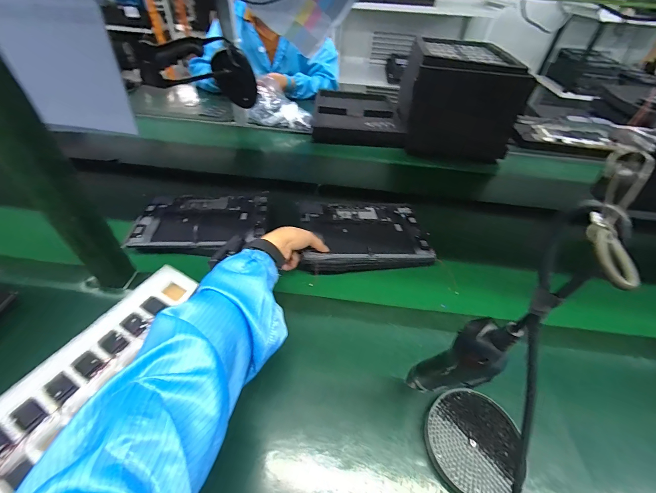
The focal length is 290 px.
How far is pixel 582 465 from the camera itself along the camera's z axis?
0.361 m

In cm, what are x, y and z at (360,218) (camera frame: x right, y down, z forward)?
(6.9, -5.9, 62.0)

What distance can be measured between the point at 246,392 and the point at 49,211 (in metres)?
0.350

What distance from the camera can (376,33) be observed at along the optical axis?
2310 millimetres

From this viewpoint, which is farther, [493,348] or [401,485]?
[401,485]

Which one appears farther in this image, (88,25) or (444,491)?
(88,25)

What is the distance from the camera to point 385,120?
41.85 inches

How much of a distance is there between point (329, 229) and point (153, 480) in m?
0.461

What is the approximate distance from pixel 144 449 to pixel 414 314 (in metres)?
0.394

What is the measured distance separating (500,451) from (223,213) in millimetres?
596

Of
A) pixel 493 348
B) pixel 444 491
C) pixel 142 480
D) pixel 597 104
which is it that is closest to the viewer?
pixel 142 480

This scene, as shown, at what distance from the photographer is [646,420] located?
403mm

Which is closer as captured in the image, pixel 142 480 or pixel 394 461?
pixel 142 480

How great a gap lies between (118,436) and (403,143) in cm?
96.2

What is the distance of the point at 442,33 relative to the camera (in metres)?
2.182

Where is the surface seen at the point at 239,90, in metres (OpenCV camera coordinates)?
(-0.274, -0.484, 0.908)

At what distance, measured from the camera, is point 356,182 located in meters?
1.143

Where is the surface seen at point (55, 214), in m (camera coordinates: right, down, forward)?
(-0.360, -0.042, 0.387)

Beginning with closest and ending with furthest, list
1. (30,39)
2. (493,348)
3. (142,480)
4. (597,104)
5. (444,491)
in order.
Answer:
(142,480), (493,348), (444,491), (30,39), (597,104)

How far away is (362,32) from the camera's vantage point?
7.764 feet

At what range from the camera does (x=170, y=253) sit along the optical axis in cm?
55.7

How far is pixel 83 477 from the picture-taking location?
0.513 ft

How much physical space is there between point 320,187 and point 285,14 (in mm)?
439
